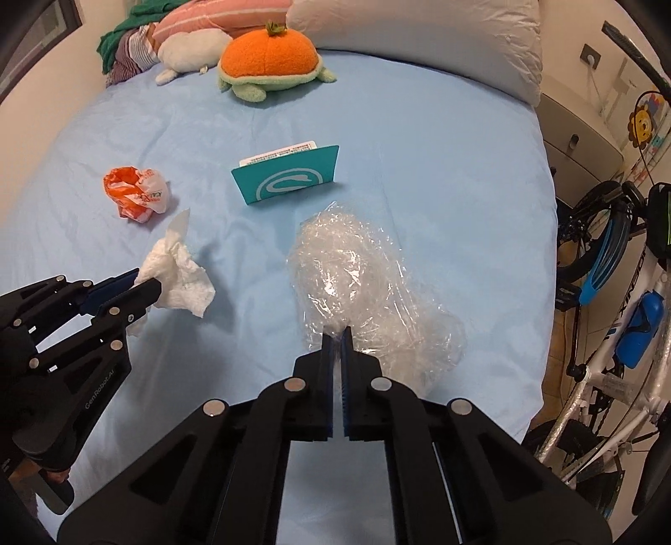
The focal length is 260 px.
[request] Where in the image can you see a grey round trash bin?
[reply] No grey round trash bin in view
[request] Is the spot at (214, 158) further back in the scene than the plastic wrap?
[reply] Yes
